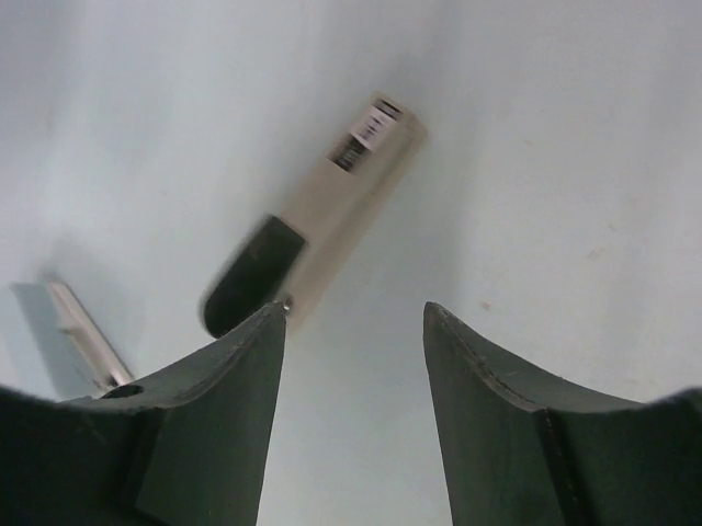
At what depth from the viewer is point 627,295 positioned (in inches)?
7.97

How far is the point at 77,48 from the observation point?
1.037 feet

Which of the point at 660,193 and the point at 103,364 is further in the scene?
the point at 103,364

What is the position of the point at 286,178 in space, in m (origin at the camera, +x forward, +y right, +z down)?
(0.259, -0.042, -0.053)

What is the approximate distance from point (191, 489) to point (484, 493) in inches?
2.08

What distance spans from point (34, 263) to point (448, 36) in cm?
33.1

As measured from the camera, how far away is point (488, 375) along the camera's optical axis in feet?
0.277

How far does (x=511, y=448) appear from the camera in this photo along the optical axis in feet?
0.215

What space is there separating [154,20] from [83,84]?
0.239 feet

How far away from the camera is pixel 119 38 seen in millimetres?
304

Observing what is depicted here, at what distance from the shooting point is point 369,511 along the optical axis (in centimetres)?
23.6

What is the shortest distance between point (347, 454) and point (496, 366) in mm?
178

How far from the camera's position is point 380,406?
0.777ft

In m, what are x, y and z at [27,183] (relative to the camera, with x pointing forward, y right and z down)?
(0.327, -0.253, -0.064)

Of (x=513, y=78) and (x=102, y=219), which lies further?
(x=102, y=219)

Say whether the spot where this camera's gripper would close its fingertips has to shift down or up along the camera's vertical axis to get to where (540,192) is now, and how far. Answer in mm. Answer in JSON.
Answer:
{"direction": "up", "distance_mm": 54}

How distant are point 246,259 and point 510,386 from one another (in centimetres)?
14.9

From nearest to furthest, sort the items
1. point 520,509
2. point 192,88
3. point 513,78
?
point 520,509, point 513,78, point 192,88

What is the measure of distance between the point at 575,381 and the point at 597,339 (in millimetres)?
23

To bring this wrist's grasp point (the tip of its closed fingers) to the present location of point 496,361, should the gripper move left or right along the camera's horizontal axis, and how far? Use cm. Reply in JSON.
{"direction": "right", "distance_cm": 3.2}

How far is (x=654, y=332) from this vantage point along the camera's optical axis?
199mm

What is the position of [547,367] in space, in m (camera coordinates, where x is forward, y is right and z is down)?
(0.212, 0.095, 0.050)

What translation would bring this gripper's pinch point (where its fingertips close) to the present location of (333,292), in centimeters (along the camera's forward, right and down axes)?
(9.8, -1.1, -0.2)

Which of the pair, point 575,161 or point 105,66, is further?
point 105,66

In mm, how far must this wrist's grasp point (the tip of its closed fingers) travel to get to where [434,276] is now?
93

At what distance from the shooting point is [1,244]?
0.333m

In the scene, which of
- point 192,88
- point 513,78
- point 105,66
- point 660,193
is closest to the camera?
point 660,193
